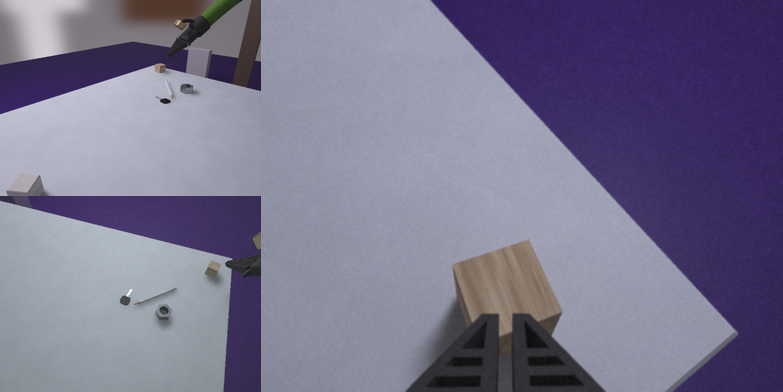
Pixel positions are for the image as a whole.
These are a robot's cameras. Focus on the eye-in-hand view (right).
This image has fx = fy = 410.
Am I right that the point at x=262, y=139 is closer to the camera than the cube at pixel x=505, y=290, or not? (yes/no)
No
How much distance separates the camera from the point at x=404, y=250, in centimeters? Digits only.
19.8
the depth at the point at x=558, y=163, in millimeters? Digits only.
237
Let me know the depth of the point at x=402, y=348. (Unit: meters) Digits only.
0.173
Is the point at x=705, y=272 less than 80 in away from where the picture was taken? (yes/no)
Yes
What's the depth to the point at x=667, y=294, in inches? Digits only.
7.7
